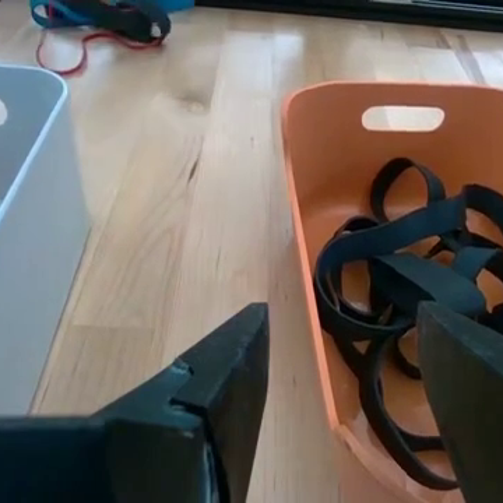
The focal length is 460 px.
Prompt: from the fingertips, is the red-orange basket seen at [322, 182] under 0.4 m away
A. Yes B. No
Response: A

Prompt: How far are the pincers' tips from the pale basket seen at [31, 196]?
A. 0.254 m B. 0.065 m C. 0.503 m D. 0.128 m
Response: D

